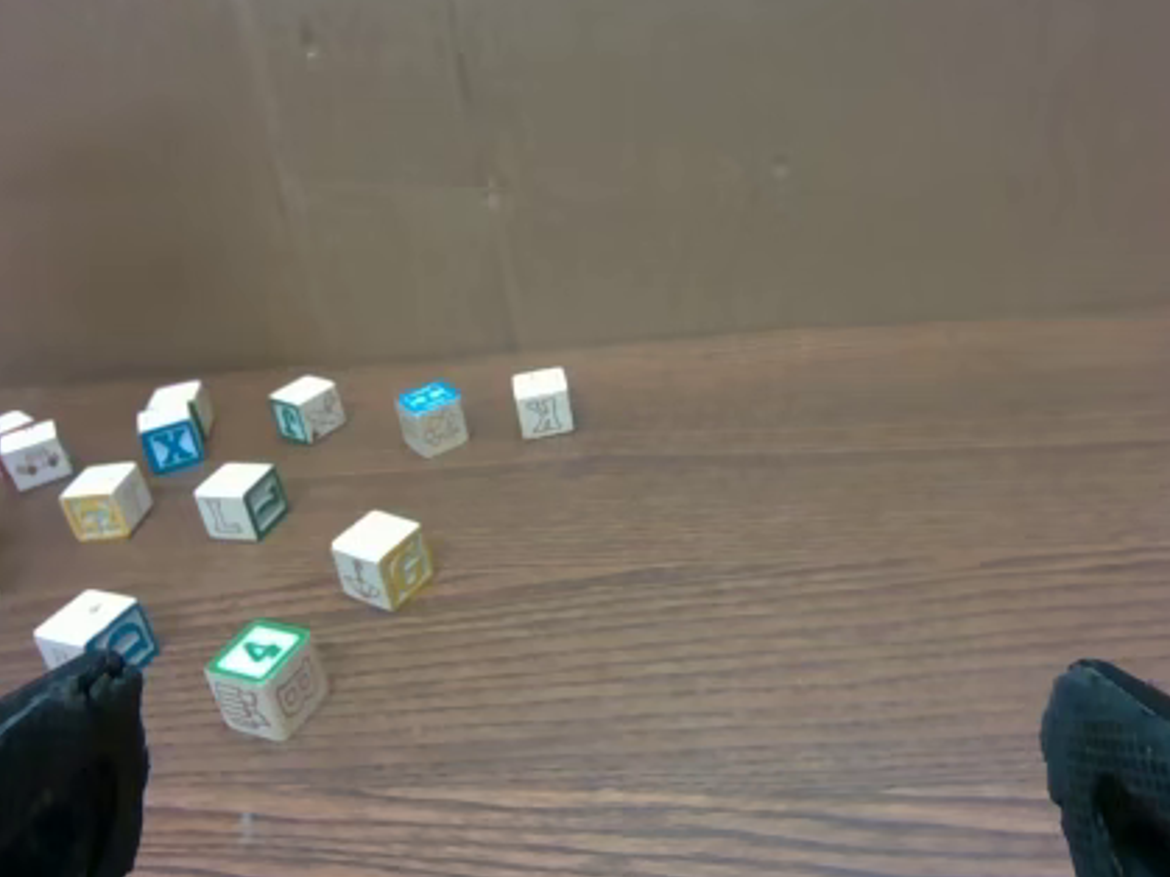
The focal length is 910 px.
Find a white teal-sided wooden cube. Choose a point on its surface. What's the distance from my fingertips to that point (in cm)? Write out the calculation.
Where the fingertips would meet: at (612, 706), depth ≈ 9.5 cm
White teal-sided wooden cube: at (266, 671), depth ≈ 33.5 cm
Forward = object depth - fingertip depth = 33.5 - 9.5 = 24.0 cm
Right of the fingertips ≈ -12.9 cm
Down from the fingertips ≈ 7.6 cm
Distance = sqrt(forward^2 + right^2 + down^2) = sqrt(24.0^2 + (-12.9)^2 + 7.6^2) = 28.3 cm
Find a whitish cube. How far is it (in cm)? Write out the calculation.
Location: (104, 501)
Opposite edges: (95, 468), (118, 537)
Size in the image = sqrt((118 - 95)^2 + (537 - 468)^2) = 73 px
True size ≈ 4.0 cm
Depth = focal length * true size / size in the image = 910 * 4.0 / 73 = 49.9 cm
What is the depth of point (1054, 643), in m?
0.339
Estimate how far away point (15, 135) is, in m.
0.637
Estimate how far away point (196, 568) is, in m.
0.455
